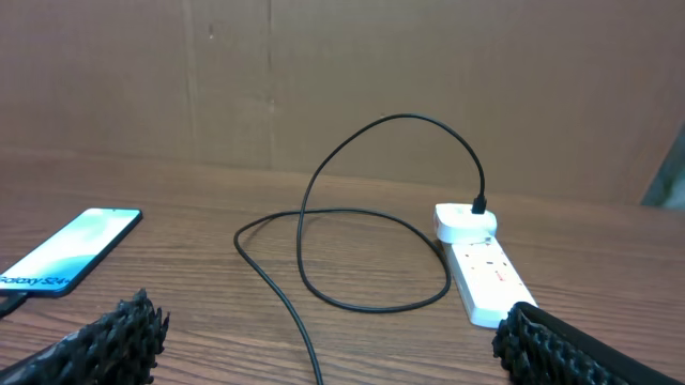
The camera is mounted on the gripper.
Question: left or right of the gripper, the phone seen at column 54, row 267?
Answer: left

Question: What's the depth to the phone seen at column 54, row 267, in centimetres?
Answer: about 35.9 cm

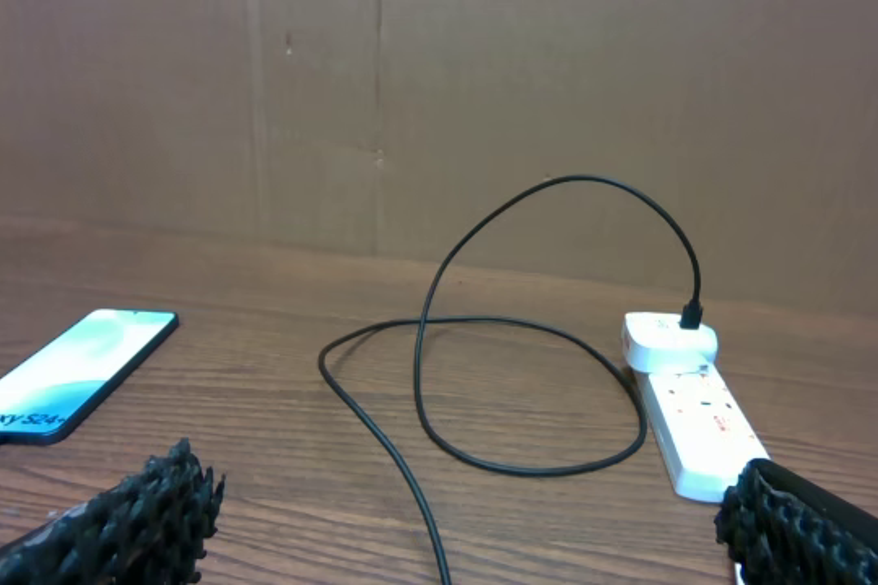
Question: left or right of the gripper, the phone seen at column 34, row 405?
Answer: left

Question: What's the depth to the phone seen at column 34, row 405, in centimetres?
Answer: about 35.1 cm

